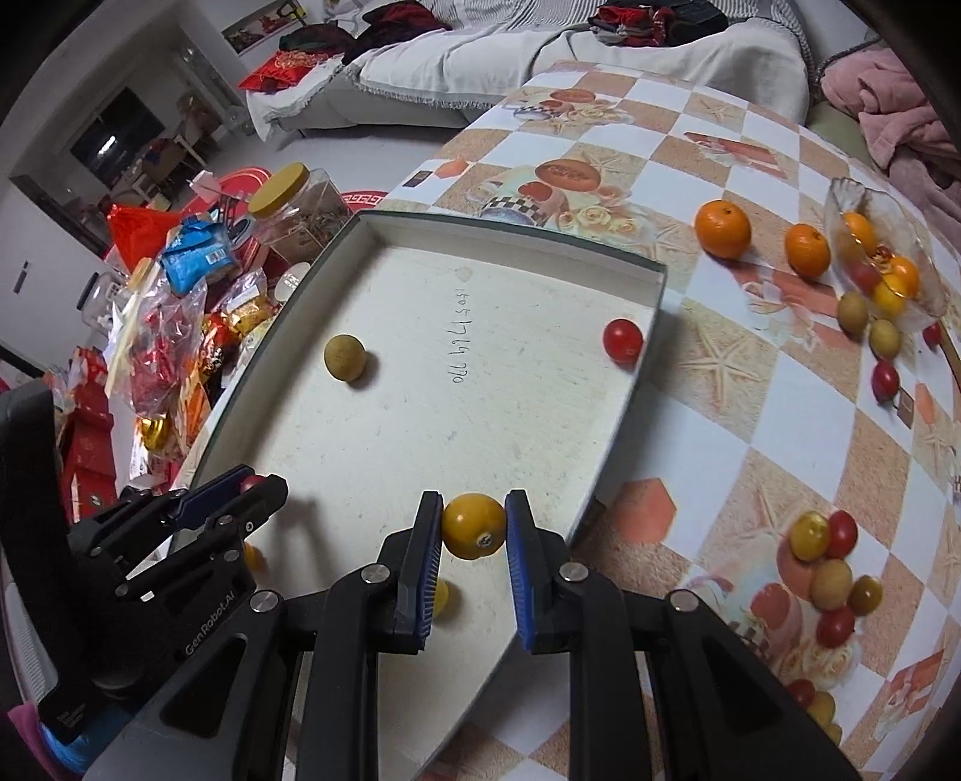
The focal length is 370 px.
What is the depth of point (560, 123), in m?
0.266
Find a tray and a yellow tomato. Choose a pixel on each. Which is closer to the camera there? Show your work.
Tray: pixel (480, 391), depth ≈ 18.9 cm
Yellow tomato: pixel (474, 524), depth ≈ 10.6 cm
Compare the depths: 10.6 < 18.9
Closer: yellow tomato
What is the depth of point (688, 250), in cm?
18.8
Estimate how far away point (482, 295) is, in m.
0.210
